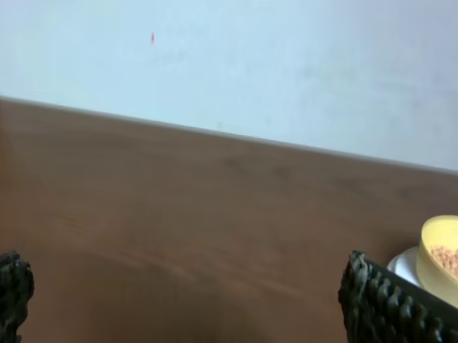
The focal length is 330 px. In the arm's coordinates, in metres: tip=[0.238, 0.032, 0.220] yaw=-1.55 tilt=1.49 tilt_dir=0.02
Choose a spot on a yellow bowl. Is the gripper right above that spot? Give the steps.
Yellow bowl: at (453, 231)
Spot straight below the gripper: below the picture
Gap right in the picture ≈ 0.297 m
Gap up in the picture ≈ 0.204 m
Picture right, in the arm's axes = (cos(yaw), sin(yaw)) = (cos(-1.55), sin(-1.55)) = (0.021, -1.000)
Picture up, in the arm's axes = (-sin(yaw), cos(yaw)) = (1.000, 0.021)
Move = gap right * picture right + gap up * picture up = 0.297 * (0.021, -1.000) + 0.204 * (1.000, 0.021) = (0.210, -0.293) m
Target = tip + move = (0.238, 0.032) + (0.210, -0.293) = (0.448, -0.261) m
Distance to move = sqrt(0.210^2 + (-0.293)^2) = 0.360 m
Lined up (within 0.02 m)? 0.360 >= 0.02, so no
